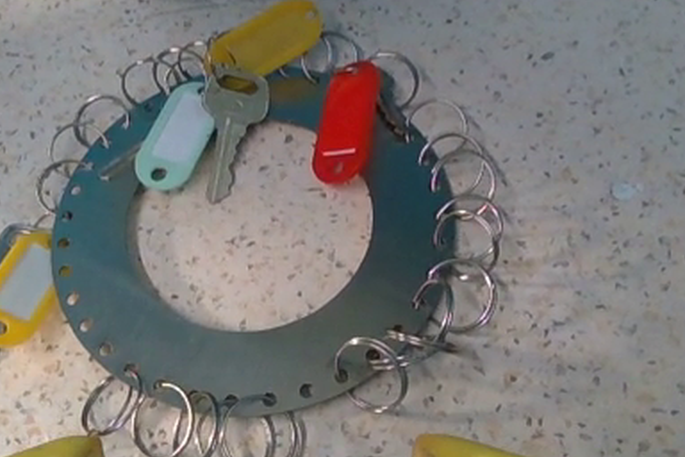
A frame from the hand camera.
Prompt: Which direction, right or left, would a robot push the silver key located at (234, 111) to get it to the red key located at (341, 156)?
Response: right

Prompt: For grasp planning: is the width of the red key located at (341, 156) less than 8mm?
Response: no

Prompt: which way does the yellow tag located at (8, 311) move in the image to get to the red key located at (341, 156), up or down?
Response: up

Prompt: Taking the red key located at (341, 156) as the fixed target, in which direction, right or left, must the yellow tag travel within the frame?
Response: right

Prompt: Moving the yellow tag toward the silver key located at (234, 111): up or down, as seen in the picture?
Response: up

